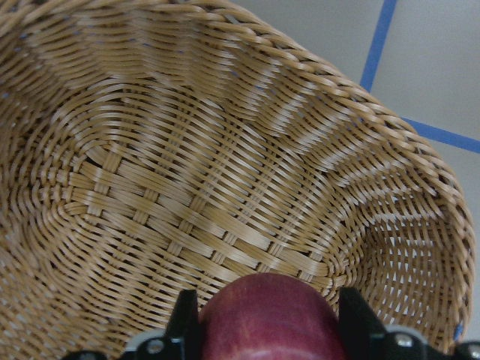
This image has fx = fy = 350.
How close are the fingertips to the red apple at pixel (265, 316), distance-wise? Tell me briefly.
0.027 m from the fingertips.
